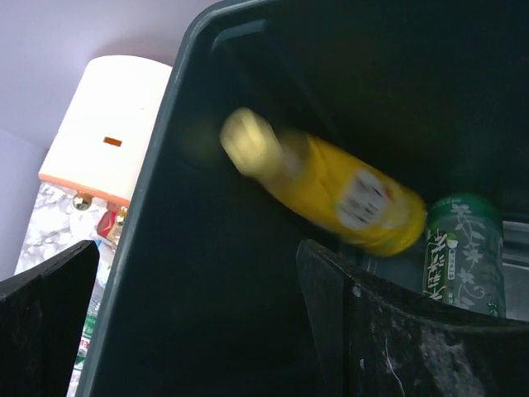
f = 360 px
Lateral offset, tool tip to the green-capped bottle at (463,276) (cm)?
right 22.4
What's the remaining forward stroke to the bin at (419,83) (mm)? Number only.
117
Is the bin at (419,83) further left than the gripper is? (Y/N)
N.
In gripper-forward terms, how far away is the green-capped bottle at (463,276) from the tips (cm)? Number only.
6.1
